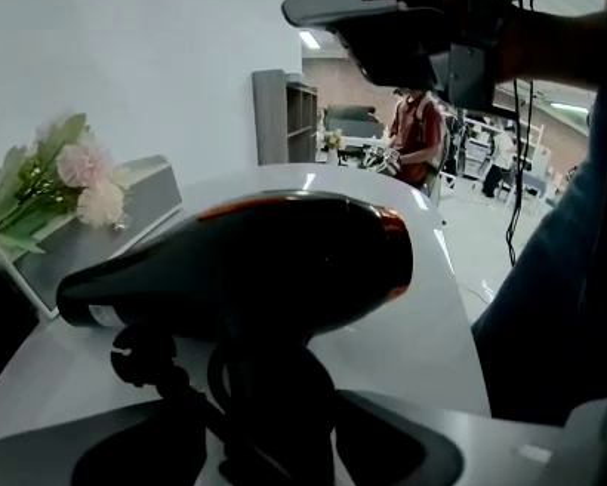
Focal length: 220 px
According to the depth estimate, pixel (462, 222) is two hundred eighty-nine centimetres from the camera.
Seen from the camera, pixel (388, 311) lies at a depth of eighteen centimetres.
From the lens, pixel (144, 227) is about twenty-six centimetres away.
